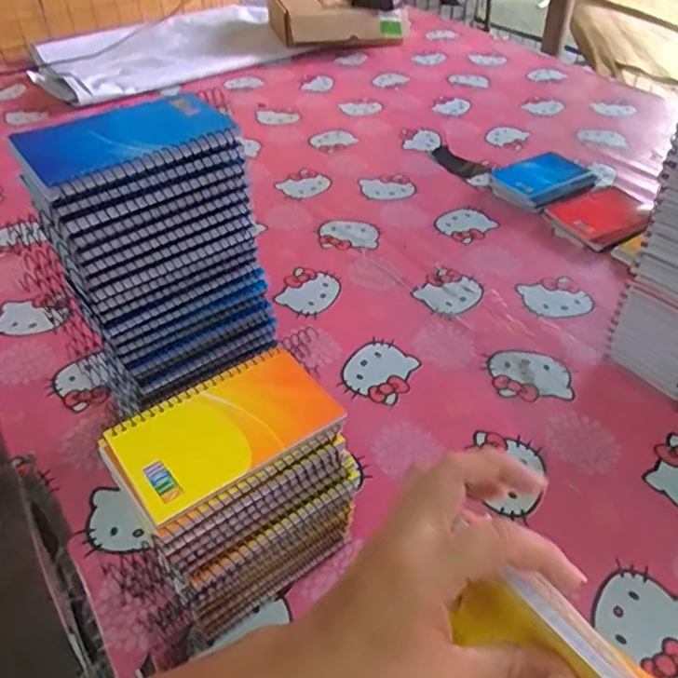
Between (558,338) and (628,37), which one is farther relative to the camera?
(628,37)

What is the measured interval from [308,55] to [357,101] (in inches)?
10.82

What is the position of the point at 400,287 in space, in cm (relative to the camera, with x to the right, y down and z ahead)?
(7.5, -6.2, 75.7)

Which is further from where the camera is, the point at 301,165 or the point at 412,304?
the point at 301,165

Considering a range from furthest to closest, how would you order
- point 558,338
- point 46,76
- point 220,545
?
point 46,76, point 558,338, point 220,545

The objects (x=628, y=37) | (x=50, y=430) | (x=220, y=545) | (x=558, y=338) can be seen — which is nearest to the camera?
(x=220, y=545)

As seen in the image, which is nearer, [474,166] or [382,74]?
[474,166]

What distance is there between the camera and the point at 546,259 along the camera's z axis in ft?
2.609

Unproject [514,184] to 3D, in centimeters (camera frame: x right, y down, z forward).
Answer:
(25.4, -22.3, 90.9)

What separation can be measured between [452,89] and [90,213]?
39.57 inches

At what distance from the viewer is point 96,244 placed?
0.407 metres

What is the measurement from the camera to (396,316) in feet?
2.343

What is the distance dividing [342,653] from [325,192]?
767 mm

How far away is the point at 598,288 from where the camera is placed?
2.470 feet

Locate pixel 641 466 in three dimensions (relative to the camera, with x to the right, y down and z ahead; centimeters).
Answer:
(27.0, 11.4, 56.1)

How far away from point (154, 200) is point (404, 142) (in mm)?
713

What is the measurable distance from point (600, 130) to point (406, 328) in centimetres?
62.3

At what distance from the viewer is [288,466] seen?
1.279ft

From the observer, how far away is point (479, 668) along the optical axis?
251mm

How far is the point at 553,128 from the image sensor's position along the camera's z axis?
1079mm

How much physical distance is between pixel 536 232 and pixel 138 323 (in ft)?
1.876

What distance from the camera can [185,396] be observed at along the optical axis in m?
0.412

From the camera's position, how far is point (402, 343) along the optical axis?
68.0 cm
